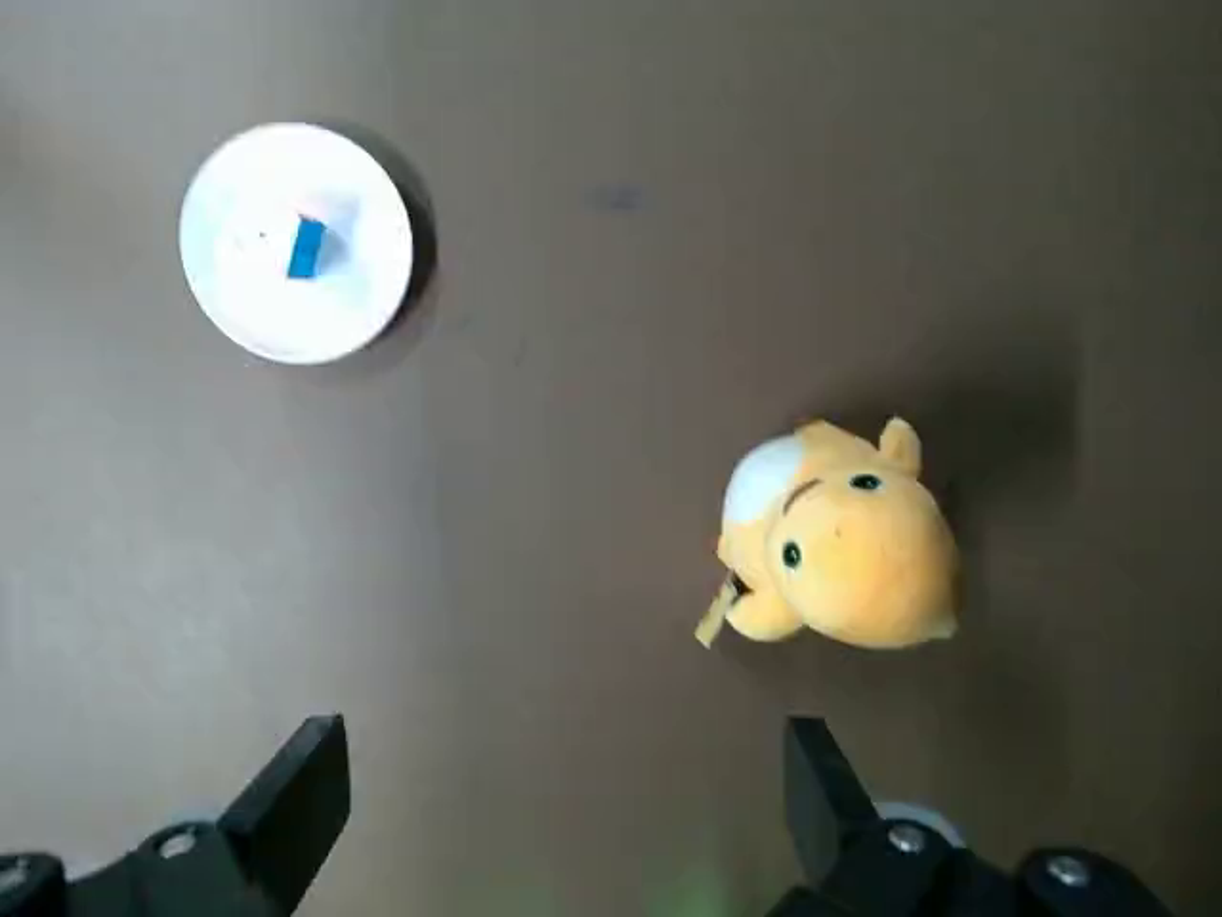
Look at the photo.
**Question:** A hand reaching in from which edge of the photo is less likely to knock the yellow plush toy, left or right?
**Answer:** left

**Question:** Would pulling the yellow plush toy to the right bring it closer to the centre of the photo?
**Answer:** no

